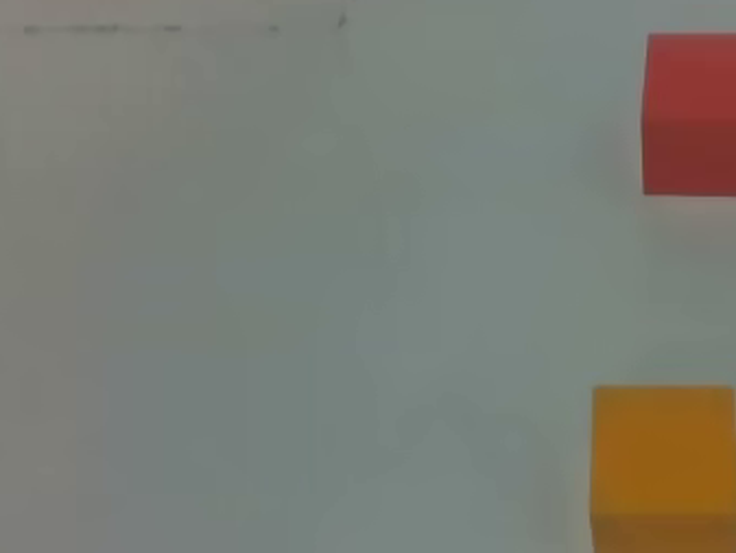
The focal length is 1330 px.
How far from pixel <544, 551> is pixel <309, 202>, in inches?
6.6 in

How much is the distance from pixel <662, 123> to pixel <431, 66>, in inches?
4.7 in

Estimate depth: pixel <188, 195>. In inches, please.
19.7 in

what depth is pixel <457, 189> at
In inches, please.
19.0 in

